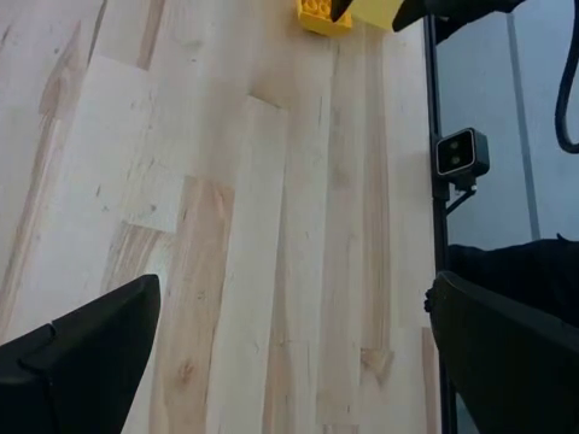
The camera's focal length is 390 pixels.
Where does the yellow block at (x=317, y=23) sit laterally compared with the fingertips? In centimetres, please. 5.0 centimetres right.
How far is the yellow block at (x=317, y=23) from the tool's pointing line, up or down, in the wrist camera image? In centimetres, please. 10.9 centimetres up.
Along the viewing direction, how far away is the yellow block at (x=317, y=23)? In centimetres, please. 39.8 centimetres.
